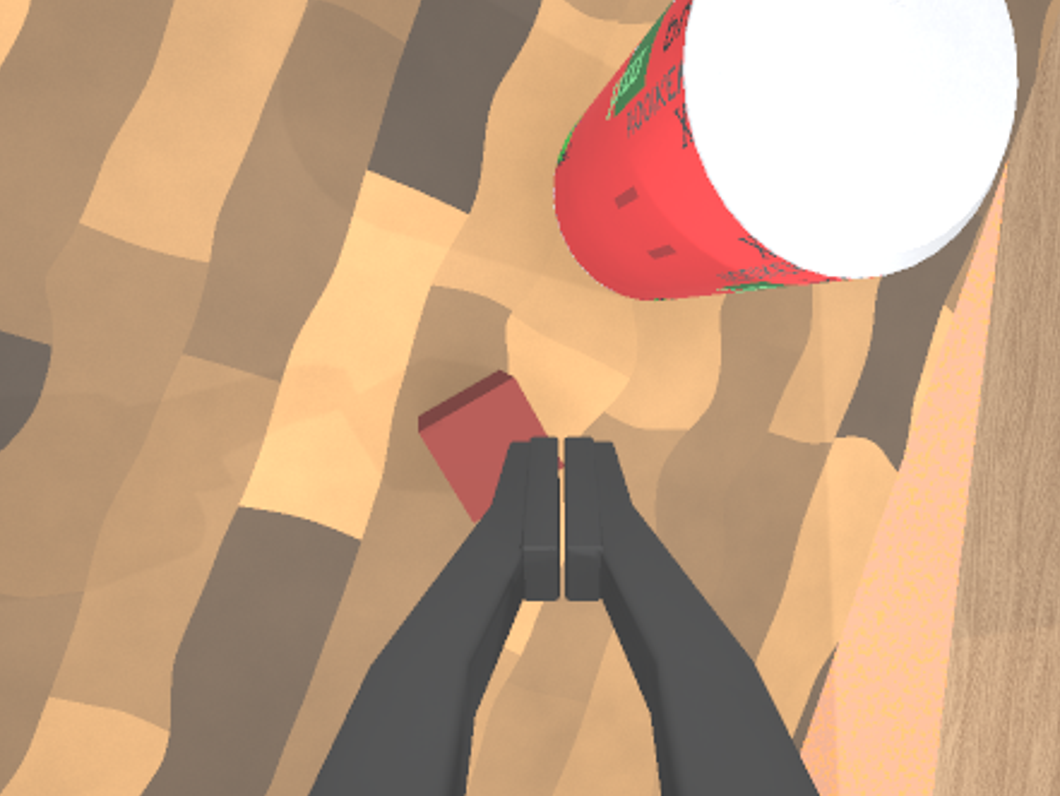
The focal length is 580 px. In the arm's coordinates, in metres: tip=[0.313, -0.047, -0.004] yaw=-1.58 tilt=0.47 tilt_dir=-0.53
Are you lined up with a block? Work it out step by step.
Block: pixel (479, 436)
Going straight down, the gripper lands at: (525, 427)
Offset right in the image ≈ -0.014 m
Offset up in the image ≈ -0.002 m
Image right, in the arm's axes = (cos(yaw), sin(yaw)) = (cos(-1.58), sin(-1.58)) = (-0.009, -1.000)
Image up, in the arm's axes = (-sin(yaw), cos(yaw)) = (1.000, -0.009)
Move = offset right × image right + offset up × image up = -0.014 × (-0.009, -1.000) + (-0.002) × (1.000, -0.009) = (-0.002, 0.014) m
Goal = tip + move = (0.313, -0.047) + (-0.002, 0.014) = (0.311, -0.033) m
Length of the move = √((-0.002)² + 0.014²) = 0.014 m
Lined up (within 0.02 m)? 0.014 < 0.02, so yes
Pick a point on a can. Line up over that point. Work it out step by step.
Can: pixel (799, 104)
Going straight down, the gripper lands at: (525, 427)
Offset right in the image ≈ 0.036 m
Offset up in the image ≈ 0.069 m
Image right, in the arm's axes = (cos(yaw), sin(yaw)) = (cos(-1.58), sin(-1.58)) = (-0.009, -1.000)
Image up, in the arm's axes = (-sin(yaw), cos(yaw)) = (1.000, -0.009)
Move = offset right × image right + offset up × image up = 0.036 × (-0.009, -1.000) + 0.069 × (1.000, -0.009) = (0.069, -0.037) m
Goal = tip + move = (0.313, -0.047) + (0.069, -0.037) = (0.382, -0.084) m
Length of the move = √(0.069² + (-0.037)²) = 0.078 m
Lined up before the move (within 0.02 m)? 0.078 ≥ 0.02, so no
